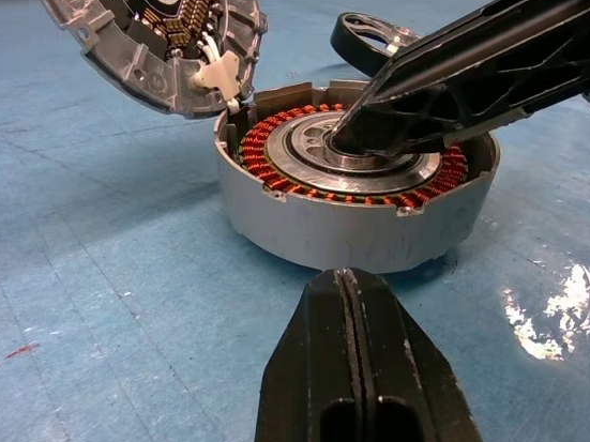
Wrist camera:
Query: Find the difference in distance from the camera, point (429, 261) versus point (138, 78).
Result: 2.4cm
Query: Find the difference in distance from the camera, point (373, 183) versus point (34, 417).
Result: 3.1cm
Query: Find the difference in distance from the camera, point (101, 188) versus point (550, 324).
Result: 4.0cm
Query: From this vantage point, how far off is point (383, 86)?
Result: 11.9cm
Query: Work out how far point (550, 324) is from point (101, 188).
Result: 17.3cm
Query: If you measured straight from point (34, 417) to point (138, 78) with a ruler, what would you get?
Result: 9.6cm
